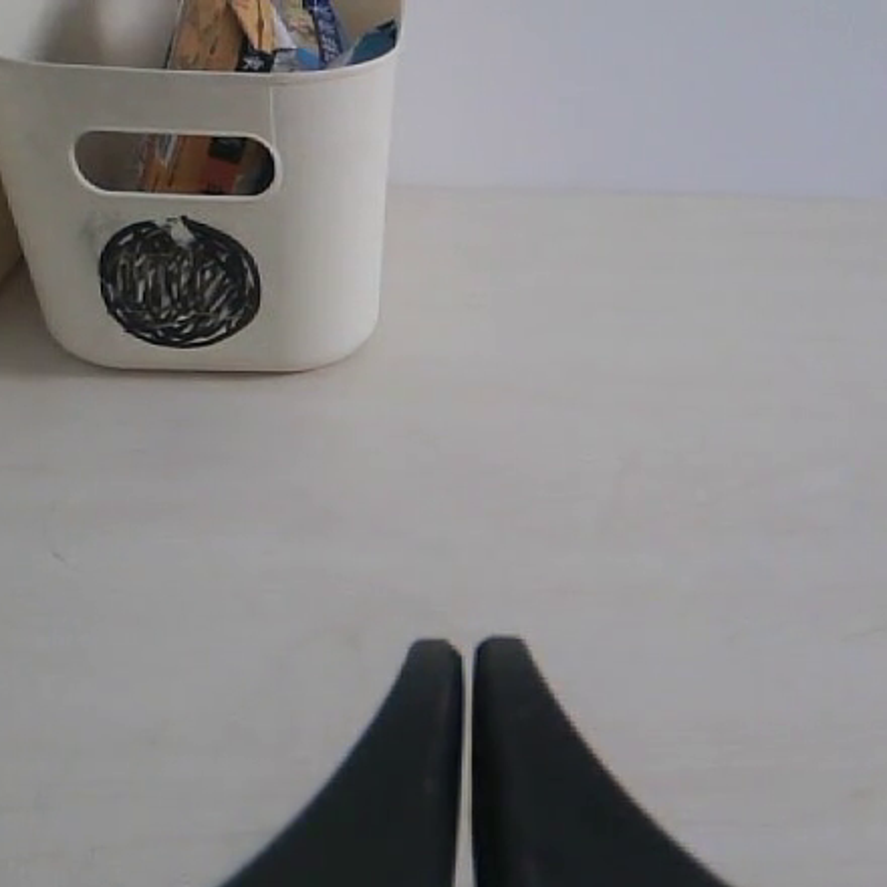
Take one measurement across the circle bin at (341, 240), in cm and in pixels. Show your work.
Physical size: about 15.7 cm
Opposite edges: (5, 186), (386, 186)
Size in pixels = 386 - 5 = 381 px
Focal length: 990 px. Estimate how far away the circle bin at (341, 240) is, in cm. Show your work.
Distance = focal length * physical size / size in pixels = 990 * 15.7 / 381 = 40.8 cm
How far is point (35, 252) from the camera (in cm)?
43.0
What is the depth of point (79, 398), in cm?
45.3
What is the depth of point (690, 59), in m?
0.632
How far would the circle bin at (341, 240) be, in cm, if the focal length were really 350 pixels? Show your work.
Distance = focal length * physical size / size in pixels = 350 * 15.7 / 381 = 14.4 cm
